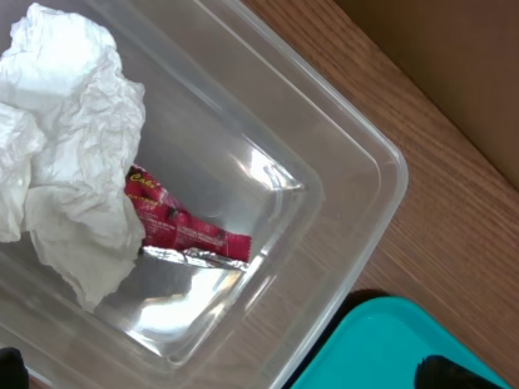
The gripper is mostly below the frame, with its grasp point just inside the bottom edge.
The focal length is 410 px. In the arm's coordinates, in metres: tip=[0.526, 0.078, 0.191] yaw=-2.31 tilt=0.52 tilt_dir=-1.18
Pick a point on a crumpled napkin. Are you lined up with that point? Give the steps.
Crumpled napkin: at (9, 138)
Going straight down, the gripper lands at: (155, 278)
Offset right in the picture ≈ -0.085 m
Offset up in the picture ≈ 0.084 m
Picture right, in the arm's axes = (cos(yaw), sin(yaw)) = (cos(-2.31), sin(-2.31)) = (-0.674, -0.739)
Picture up, in the arm's axes = (-sin(yaw), cos(yaw)) = (0.739, -0.674)
Move = offset right × picture right + offset up × picture up = -0.085 × (-0.674, -0.739) + 0.084 × (0.739, -0.674) = (0.119, 0.006) m
Goal = tip + move = (0.526, 0.078) + (0.119, 0.006) = (0.645, 0.084) m
Distance to move = √(0.119² + 0.006²) = 0.119 m
Lined up (within 0.02 m)? 0.119 ≥ 0.02, so no
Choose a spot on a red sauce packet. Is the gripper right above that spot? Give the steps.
Red sauce packet: at (184, 229)
Going straight down, the gripper lands at: (155, 278)
Offset right in the picture ≈ 0.016 m
Offset up in the picture ≈ 0.035 m
Picture right, in the arm's axes = (cos(yaw), sin(yaw)) = (cos(-2.31), sin(-2.31)) = (-0.674, -0.739)
Picture up, in the arm's axes = (-sin(yaw), cos(yaw)) = (0.739, -0.674)
Move = offset right × picture right + offset up × picture up = 0.016 × (-0.674, -0.739) + 0.035 × (0.739, -0.674) = (0.015, -0.035) m
Goal = tip + move = (0.526, 0.078) + (0.015, -0.035) = (0.541, 0.043) m
Distance to move = √(0.015² + (-0.035)²) = 0.038 m
Lined up (within 0.02 m)? 0.038 ≥ 0.02, so no
